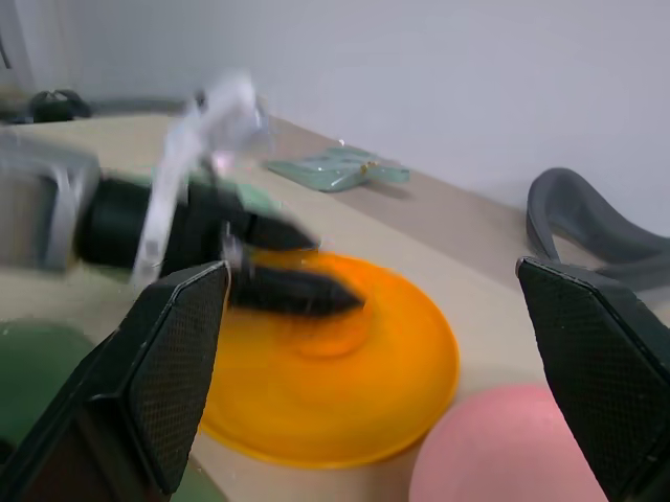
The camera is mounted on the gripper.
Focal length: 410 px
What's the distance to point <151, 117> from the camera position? The photo places point <151, 117> at a depth of 0.760 metres.
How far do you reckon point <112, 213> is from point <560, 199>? A straight line from point <112, 213> to point <560, 199> would be 0.474 metres long.
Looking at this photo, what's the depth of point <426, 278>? The depth of point <426, 278> is 0.382 metres.
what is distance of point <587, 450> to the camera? The camera sees point <587, 450> at a depth of 0.073 metres.
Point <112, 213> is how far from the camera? The photo places point <112, 213> at a depth of 0.191 metres.
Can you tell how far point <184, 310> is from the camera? Looking through the camera, point <184, 310> is about 0.074 metres away.
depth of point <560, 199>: The scene depth at point <560, 199> is 0.483 metres.
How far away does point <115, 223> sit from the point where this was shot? The z-distance from the camera to point <115, 223> is 0.191 metres.
